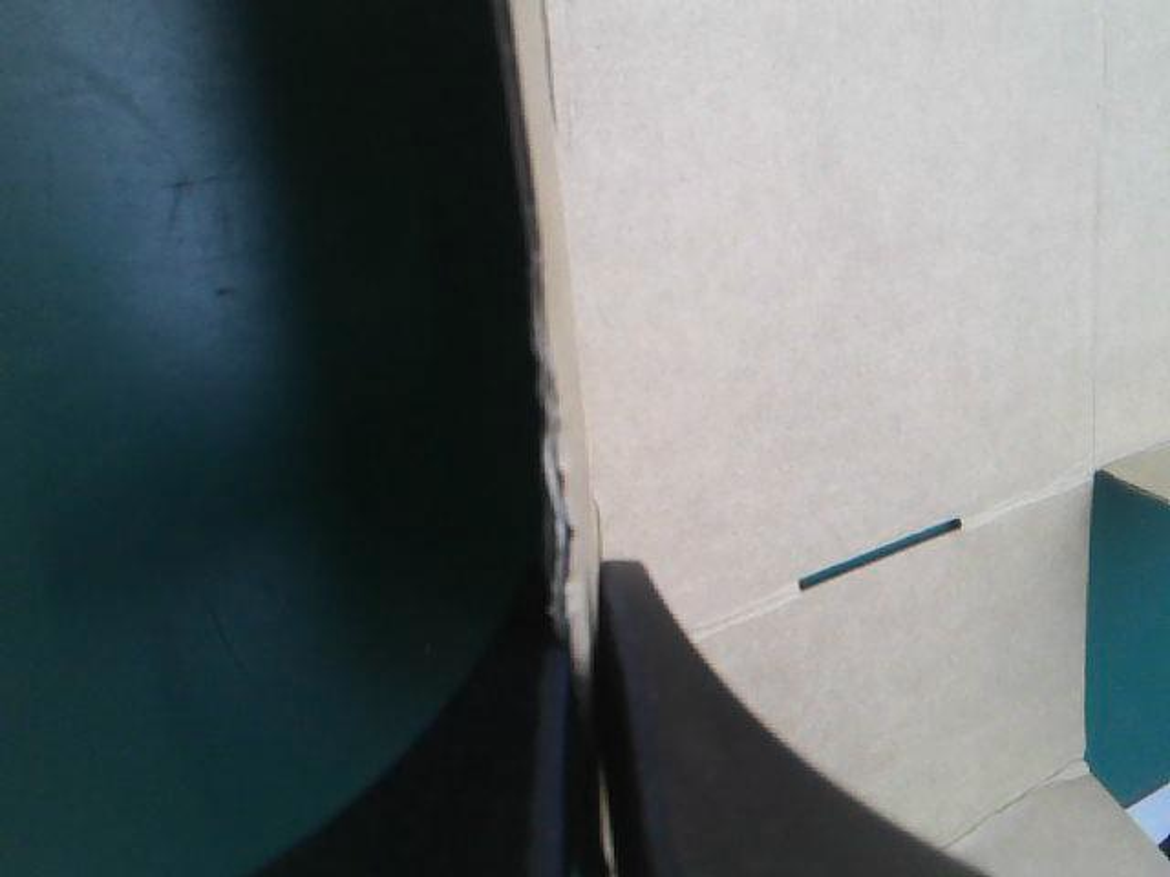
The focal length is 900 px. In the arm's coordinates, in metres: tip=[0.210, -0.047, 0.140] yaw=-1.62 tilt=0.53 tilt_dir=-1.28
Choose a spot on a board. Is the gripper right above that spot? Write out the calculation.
Board: pixel (823, 329)
Where the gripper would land: (444, 518)
Error right in the picture ~ 0.104 m
Error up in the picture ~ 0.025 m
Picture right, in the arm's axes = (cos(yaw), sin(yaw)) = (cos(-1.62), sin(-1.62)) = (-0.049, -0.999)
Picture up, in the arm's axes = (-sin(yaw), cos(yaw)) = (0.999, -0.049)
Move = error right * picture right + error up * picture up = 0.104 * (-0.049, -0.999) + 0.025 * (0.999, -0.049) = (0.020, -0.105) m
Goal = tip + move = (0.210, -0.047) + (0.020, -0.105) = (0.230, -0.152) m
Length of the move = sqrt(0.020**2 + (-0.105)**2) = 0.107 m
Lined up (within 0.02 m)? 0.107 >= 0.02, so no
